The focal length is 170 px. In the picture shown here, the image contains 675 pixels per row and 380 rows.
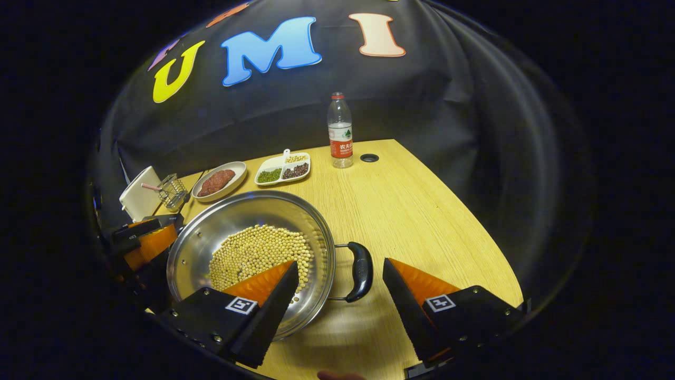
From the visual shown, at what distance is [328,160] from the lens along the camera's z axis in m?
0.49

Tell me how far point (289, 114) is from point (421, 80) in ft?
1.59

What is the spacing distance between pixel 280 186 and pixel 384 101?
0.46 meters

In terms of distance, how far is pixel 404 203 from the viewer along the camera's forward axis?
0.31 meters

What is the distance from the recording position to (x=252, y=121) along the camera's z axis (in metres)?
0.48

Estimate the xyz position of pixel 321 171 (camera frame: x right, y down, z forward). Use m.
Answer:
(-0.043, -0.068, 0.445)

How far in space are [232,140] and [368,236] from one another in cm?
58.8

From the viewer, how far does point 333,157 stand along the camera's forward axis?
0.44m

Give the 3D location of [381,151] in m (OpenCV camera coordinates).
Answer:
(0.139, -0.154, 0.513)

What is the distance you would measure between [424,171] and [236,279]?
48.9 cm

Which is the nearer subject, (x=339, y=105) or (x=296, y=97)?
(x=339, y=105)

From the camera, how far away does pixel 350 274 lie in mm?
206

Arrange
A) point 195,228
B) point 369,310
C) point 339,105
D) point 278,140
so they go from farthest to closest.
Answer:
point 278,140, point 339,105, point 195,228, point 369,310

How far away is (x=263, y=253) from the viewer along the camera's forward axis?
23.6 cm

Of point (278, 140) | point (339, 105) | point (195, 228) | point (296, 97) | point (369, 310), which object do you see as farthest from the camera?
point (278, 140)

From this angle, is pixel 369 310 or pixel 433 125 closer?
pixel 369 310

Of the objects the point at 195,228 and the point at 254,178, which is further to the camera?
the point at 254,178

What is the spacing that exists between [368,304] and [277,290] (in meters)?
0.13

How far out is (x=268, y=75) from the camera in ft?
1.23

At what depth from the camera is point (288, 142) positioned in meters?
0.56

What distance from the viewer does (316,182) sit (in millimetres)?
404

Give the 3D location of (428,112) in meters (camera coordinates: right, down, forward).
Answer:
(0.328, -0.336, 0.483)

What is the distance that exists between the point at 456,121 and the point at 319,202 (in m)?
0.59
